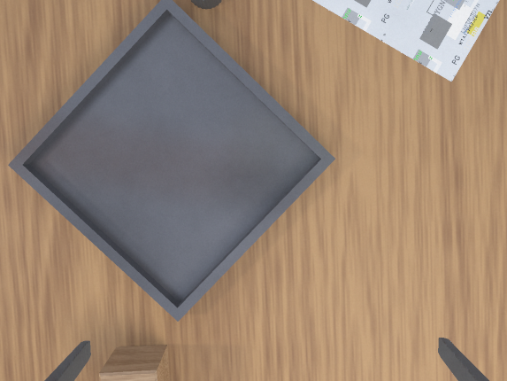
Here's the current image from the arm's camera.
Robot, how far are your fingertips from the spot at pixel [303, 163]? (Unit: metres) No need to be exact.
0.20
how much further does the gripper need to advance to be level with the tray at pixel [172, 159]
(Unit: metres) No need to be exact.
0.19
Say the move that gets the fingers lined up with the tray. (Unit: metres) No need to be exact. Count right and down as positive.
[-0.07, -0.04]
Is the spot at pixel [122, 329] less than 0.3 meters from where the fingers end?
Yes.
